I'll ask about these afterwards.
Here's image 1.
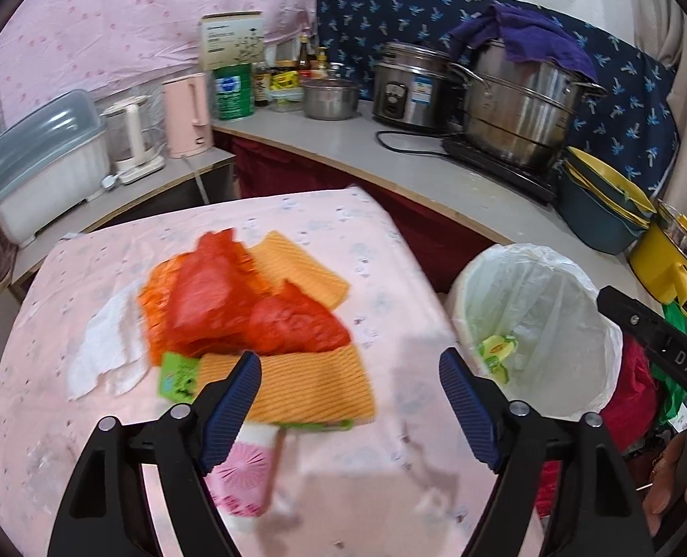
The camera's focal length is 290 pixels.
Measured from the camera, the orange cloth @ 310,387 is 196 mm away.
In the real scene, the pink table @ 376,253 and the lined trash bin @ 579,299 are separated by 308 mm, point to point.
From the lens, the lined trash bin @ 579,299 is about 304 mm away.
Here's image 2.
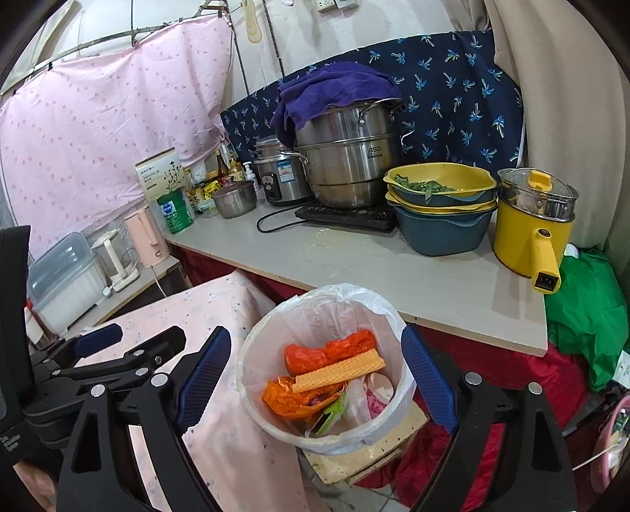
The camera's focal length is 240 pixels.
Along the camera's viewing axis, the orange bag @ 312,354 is 378 mm out.
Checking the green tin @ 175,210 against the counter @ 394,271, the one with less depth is the counter.
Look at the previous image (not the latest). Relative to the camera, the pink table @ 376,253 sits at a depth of 365 mm.
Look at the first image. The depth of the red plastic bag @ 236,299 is 206 mm.
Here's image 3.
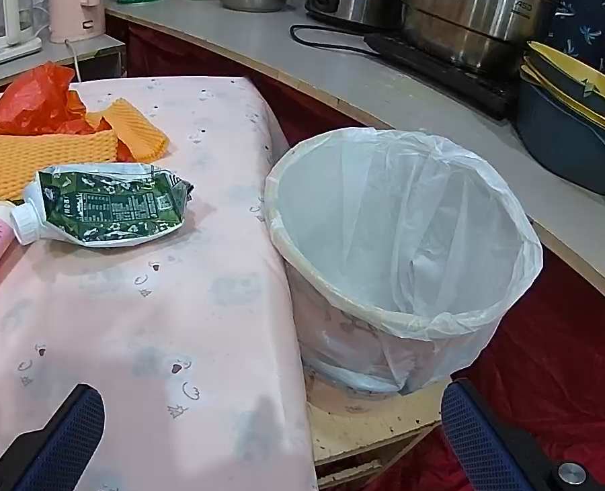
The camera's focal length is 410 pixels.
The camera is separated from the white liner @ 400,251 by 522 mm.
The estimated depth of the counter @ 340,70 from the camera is 607 mm.
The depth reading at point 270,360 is 253 mm.
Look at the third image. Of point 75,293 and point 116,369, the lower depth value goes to point 116,369.
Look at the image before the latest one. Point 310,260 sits 515 mm from the camera.
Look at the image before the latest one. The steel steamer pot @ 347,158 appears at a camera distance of 512 mm.
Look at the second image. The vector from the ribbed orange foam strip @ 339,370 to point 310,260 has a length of 245 mm.
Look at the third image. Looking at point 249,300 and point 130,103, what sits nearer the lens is point 249,300.
